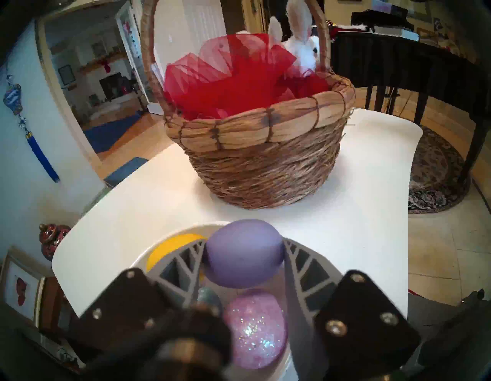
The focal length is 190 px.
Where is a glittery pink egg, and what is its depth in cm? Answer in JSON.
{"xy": [255, 330], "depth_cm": 9.5}
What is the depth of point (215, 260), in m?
0.105
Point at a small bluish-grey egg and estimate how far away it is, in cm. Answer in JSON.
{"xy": [208, 297], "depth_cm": 12.4}
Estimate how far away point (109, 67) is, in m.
3.825
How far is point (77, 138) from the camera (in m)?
1.933
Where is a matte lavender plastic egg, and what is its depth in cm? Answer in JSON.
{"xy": [244, 253], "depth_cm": 10.3}
